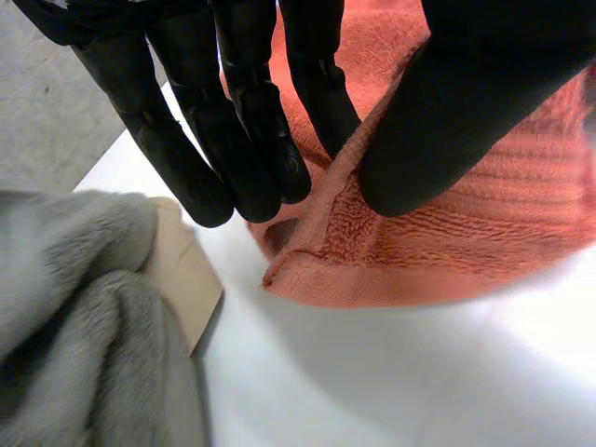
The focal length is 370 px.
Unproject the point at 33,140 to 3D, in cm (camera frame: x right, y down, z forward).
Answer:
(-34.4, -11.2, 46.9)

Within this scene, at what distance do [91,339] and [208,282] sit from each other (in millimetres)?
71

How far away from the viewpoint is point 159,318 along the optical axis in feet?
0.607

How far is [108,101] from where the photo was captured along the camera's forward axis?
1.674ft

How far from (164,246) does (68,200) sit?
0.295 ft

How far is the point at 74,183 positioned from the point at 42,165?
44mm

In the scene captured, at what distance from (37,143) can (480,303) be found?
544 millimetres

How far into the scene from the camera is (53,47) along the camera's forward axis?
1.482ft

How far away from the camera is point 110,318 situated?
16.7 cm

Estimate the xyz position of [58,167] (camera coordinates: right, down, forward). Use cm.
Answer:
(-33.0, -8.2, 49.6)

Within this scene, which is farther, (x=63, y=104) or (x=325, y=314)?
(x=63, y=104)

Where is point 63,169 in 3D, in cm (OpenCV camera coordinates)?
(-32.5, -8.0, 50.1)

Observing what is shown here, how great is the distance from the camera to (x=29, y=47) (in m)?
0.437

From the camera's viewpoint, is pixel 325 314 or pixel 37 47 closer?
pixel 325 314

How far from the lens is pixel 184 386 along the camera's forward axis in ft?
0.583

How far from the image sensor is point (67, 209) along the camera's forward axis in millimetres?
233

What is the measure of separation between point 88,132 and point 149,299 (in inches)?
16.61

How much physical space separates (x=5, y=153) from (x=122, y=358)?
43.6cm

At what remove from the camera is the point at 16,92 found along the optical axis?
443 mm

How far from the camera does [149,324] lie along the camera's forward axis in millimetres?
180
